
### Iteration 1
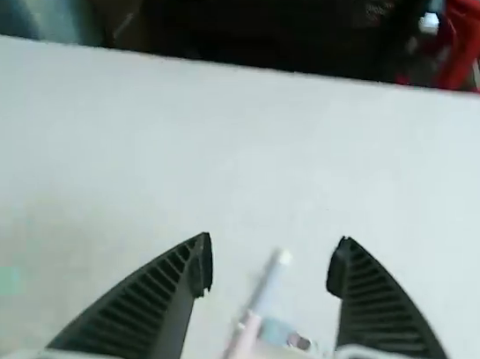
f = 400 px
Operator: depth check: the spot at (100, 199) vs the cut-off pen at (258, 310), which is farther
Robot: the spot at (100, 199)
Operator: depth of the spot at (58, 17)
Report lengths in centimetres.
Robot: 100.6 centimeters
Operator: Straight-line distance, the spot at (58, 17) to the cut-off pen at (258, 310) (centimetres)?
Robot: 97.6 centimeters
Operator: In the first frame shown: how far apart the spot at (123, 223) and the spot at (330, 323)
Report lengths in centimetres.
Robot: 20.6 centimeters
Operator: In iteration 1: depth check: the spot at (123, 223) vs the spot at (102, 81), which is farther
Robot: the spot at (102, 81)

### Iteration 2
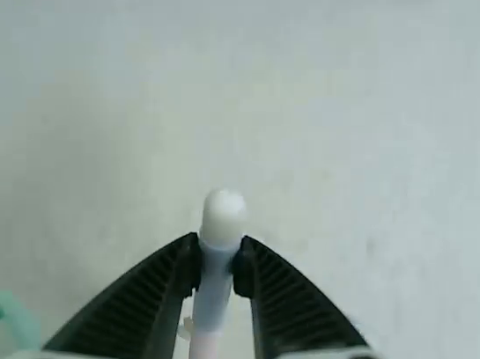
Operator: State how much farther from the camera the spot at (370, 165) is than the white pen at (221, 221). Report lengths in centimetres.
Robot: 19.9 centimeters
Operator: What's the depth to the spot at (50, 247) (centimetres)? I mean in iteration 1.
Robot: 36.4 centimeters
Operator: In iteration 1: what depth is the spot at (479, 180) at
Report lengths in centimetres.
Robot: 41.1 centimeters
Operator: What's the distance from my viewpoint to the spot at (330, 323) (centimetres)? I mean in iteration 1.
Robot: 32.9 centimeters
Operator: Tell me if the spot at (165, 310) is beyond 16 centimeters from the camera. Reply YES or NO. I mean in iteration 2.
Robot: NO
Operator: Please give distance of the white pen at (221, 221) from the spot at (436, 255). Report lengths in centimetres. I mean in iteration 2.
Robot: 24.8 centimeters
